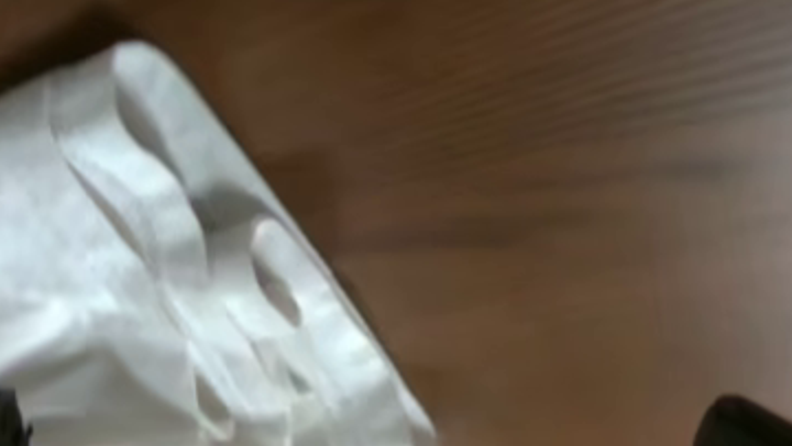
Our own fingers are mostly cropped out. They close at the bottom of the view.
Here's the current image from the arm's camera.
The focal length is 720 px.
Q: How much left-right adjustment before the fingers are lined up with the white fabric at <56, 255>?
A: Seen from the wrist camera, the white fabric at <56, 255> is offset from the fingertips by 3.6 inches left.
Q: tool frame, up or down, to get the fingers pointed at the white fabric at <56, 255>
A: For pointing at the white fabric at <56, 255>, the required vertical shift in the tool frame is down.
